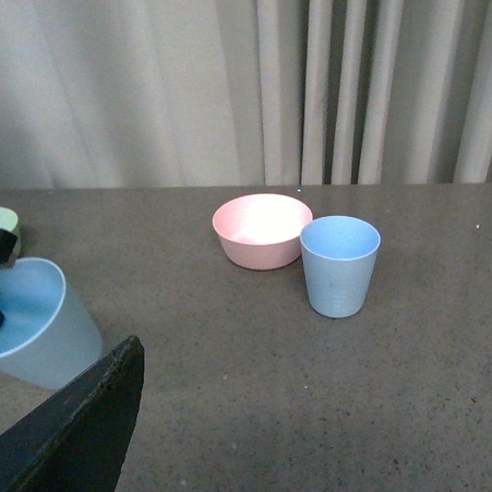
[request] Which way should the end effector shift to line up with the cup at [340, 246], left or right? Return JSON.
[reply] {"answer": "right"}
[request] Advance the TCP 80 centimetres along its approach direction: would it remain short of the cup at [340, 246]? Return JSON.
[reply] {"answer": false}
